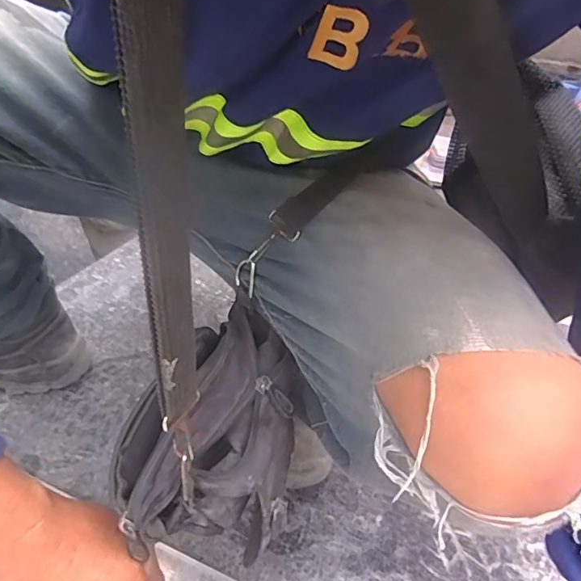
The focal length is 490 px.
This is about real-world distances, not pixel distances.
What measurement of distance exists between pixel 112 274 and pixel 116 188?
50.9 centimetres

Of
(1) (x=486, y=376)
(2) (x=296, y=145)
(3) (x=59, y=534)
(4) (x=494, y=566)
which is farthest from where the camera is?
(4) (x=494, y=566)

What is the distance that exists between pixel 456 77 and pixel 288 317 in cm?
17.9

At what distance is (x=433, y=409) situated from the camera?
229 mm

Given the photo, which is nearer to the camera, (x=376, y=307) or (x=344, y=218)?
(x=376, y=307)

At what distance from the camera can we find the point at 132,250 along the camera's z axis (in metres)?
0.938

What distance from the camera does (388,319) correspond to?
0.269 meters

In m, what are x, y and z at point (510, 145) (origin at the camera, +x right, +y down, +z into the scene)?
(0.117, -0.077, 0.258)

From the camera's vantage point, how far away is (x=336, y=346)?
0.958 ft

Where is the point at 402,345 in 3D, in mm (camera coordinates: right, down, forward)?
(59, 29, 254)

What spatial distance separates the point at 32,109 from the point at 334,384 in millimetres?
302

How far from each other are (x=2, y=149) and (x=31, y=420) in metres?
0.368

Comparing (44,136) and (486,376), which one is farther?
(44,136)

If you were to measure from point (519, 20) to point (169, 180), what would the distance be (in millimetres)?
166

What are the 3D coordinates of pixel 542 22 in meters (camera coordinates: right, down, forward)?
(0.110, -0.117, 0.211)

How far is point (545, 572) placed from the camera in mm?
486

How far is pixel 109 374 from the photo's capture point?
2.209 feet

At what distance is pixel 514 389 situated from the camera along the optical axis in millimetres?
221

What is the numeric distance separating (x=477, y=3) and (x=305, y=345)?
0.204 m

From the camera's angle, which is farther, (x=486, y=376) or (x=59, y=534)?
(x=59, y=534)

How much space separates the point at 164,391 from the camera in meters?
0.231

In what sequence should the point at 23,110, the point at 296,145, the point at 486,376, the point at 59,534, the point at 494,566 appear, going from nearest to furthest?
1. the point at 486,376
2. the point at 59,534
3. the point at 296,145
4. the point at 23,110
5. the point at 494,566

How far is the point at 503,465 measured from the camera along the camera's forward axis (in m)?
0.214
